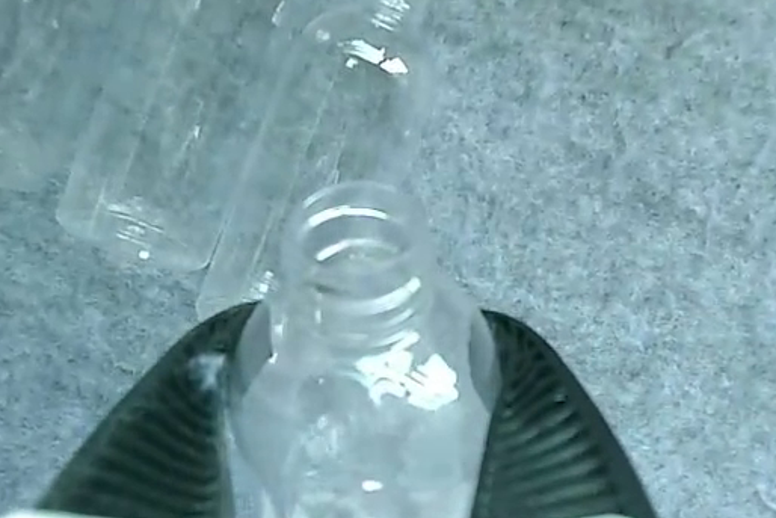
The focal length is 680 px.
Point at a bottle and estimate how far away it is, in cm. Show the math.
Location: (346, 117)
Edges: (262, 121), (403, 177)
Span in the image = sqrt((403 - 262)**2 + (177 - 121)**2) = 152 px
Physical span ~ 4.7 cm
Distance = focal length * physical span / span in the image = 680 * 4.7 / 152 = 21.0 cm
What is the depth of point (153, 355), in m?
0.214
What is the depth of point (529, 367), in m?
0.104
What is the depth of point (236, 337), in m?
0.111
